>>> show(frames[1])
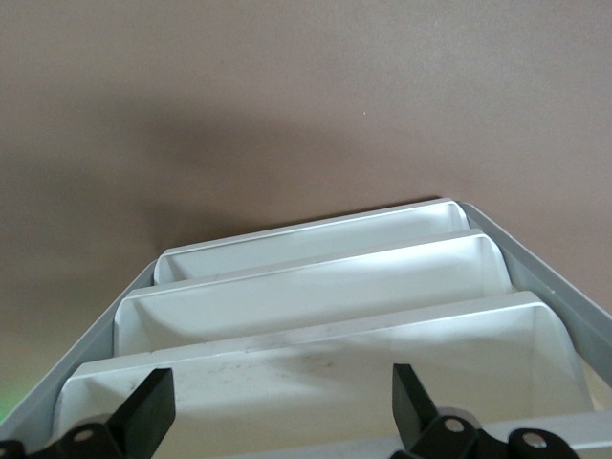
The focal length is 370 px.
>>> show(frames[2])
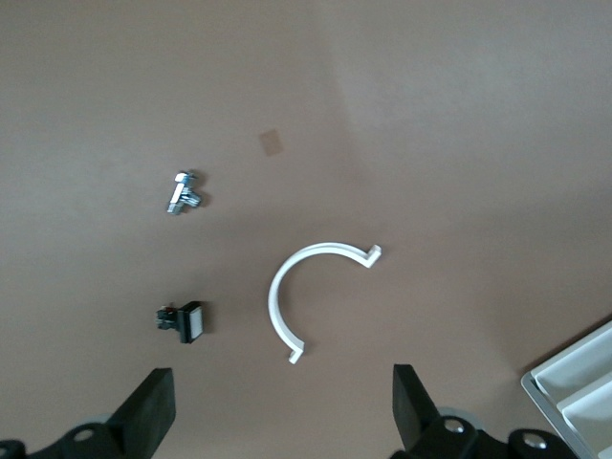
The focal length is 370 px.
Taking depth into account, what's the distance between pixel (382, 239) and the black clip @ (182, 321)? 28.9 cm
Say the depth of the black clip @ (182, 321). 49.7 cm
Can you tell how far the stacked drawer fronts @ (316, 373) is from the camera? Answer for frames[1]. 19.2 cm
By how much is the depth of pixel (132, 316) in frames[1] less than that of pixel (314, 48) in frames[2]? 17.9 cm
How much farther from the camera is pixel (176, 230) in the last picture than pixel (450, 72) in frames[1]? 22.8 cm
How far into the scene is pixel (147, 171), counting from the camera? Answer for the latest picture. 48.9 cm
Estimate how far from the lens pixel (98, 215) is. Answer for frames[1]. 32.4 cm
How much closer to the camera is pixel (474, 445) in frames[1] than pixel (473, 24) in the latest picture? 32.4 cm
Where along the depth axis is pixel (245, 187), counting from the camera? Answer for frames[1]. 31.2 cm
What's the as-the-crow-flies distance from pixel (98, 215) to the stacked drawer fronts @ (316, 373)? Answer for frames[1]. 24.6 cm
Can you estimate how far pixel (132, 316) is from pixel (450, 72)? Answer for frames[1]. 29.3 cm
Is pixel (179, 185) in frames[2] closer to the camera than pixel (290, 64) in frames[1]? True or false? false
